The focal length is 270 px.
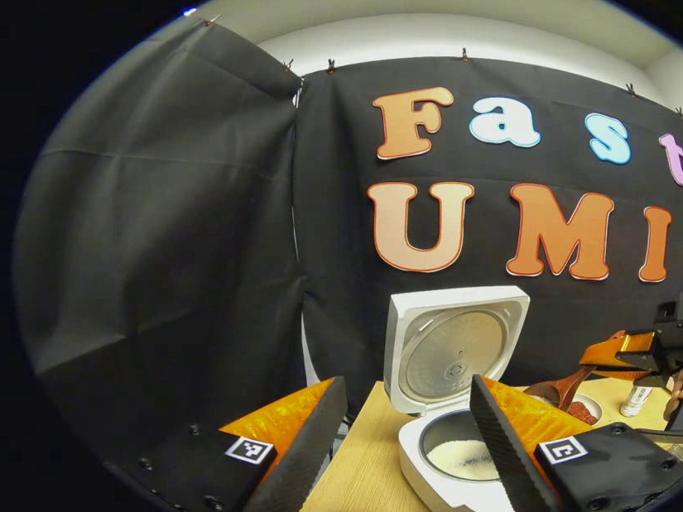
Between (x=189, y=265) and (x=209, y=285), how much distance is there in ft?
0.264

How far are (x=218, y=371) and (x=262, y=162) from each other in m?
0.692

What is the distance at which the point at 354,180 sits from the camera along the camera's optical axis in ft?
2.810

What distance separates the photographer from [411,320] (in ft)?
0.983

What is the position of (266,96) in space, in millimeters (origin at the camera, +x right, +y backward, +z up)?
(-303, -746, 626)

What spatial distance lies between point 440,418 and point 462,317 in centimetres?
21.2

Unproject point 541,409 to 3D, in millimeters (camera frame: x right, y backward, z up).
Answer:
(85, -73, -79)

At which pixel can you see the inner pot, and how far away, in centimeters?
(460, 459), 29.5 centimeters

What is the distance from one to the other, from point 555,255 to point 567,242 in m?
0.059

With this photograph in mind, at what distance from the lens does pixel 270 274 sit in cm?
81.8

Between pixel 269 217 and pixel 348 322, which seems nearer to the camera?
pixel 269 217

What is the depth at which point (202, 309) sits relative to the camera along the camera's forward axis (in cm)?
58.2

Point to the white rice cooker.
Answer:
(449, 503)

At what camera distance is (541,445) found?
0.152ft

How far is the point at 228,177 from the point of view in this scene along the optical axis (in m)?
0.656

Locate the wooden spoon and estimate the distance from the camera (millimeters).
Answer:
[556,385], 202 millimeters

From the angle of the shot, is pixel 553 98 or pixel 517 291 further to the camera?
pixel 553 98

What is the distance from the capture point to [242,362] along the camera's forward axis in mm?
672

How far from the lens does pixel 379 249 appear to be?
0.833m

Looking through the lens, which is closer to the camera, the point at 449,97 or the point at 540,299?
the point at 540,299
